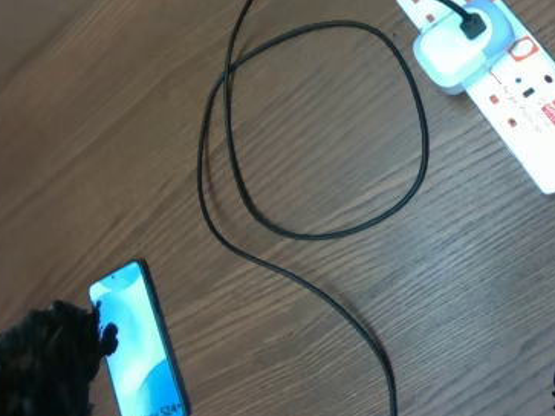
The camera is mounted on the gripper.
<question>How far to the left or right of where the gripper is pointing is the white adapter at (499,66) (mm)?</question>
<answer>119 millimetres to the right</answer>
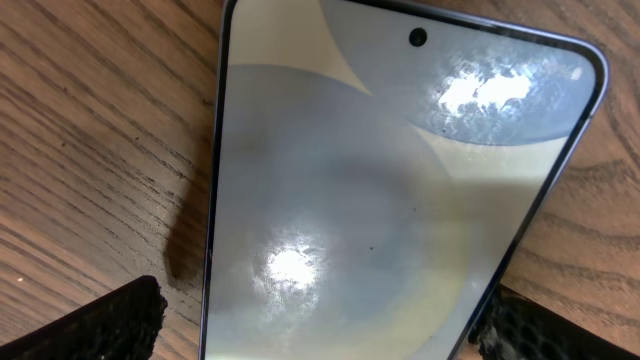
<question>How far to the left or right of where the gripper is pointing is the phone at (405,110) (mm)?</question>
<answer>20 millimetres to the right</answer>
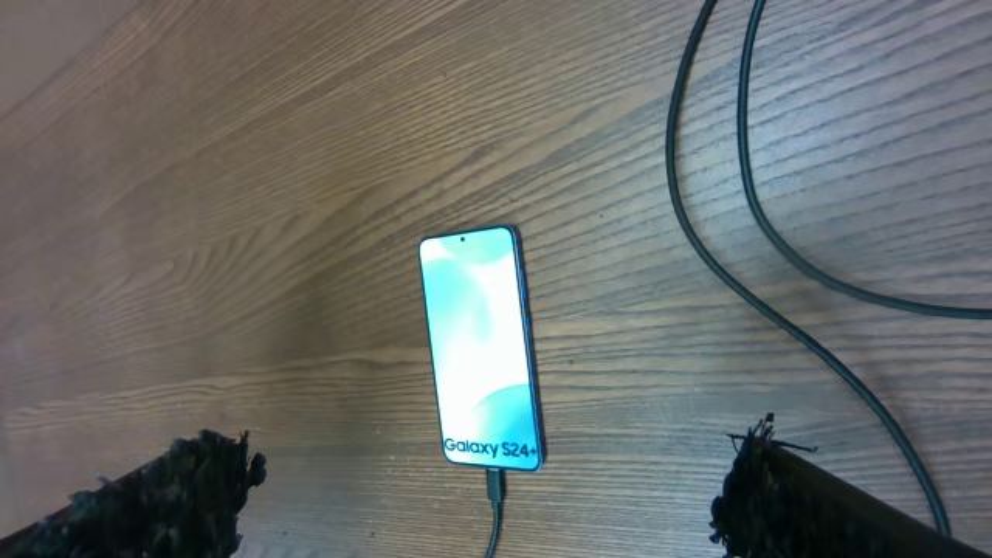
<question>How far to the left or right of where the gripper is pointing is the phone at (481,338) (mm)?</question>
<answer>8 millimetres to the left</answer>
